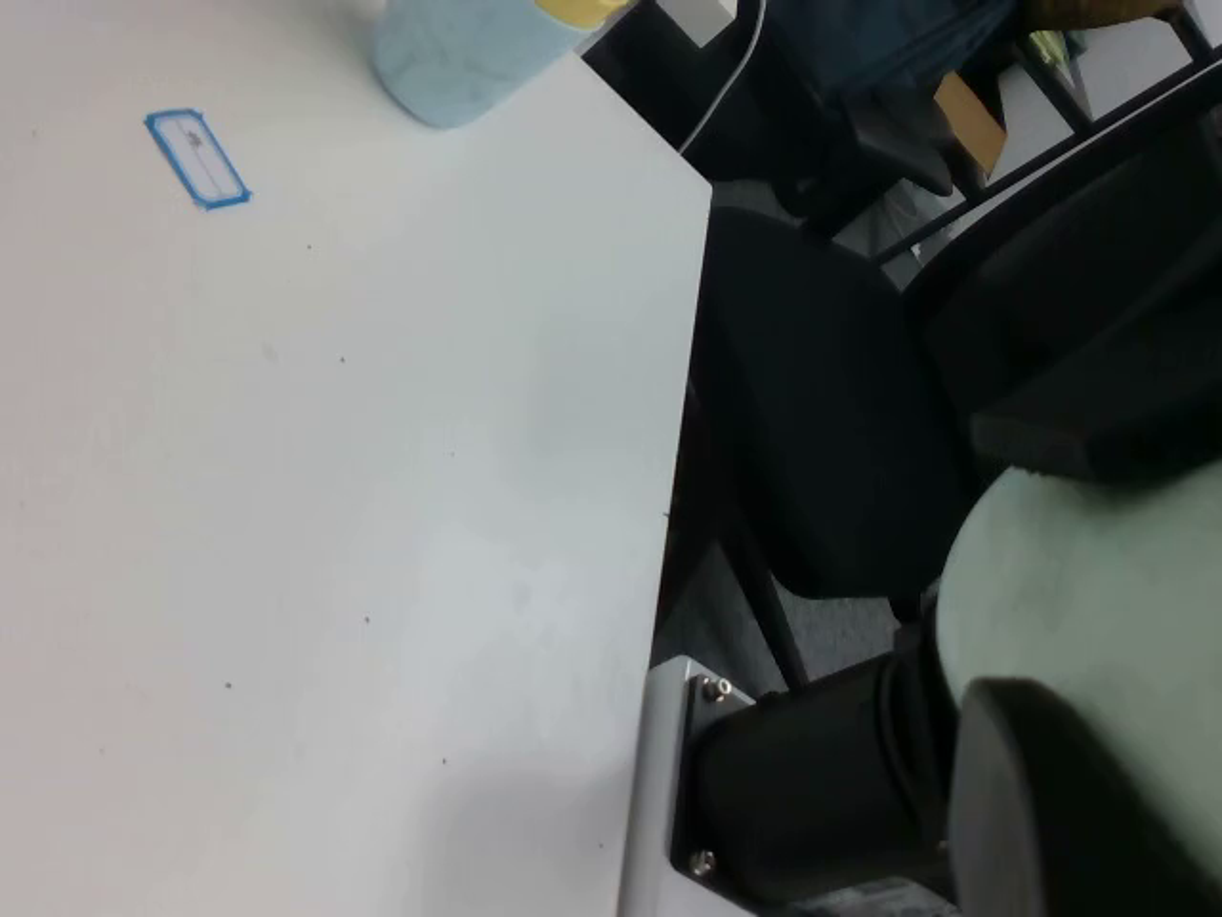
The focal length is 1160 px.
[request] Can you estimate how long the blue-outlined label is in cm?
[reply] I make the blue-outlined label about 4.0 centimetres.
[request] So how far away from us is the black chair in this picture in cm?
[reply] 127.2 centimetres, roughly.
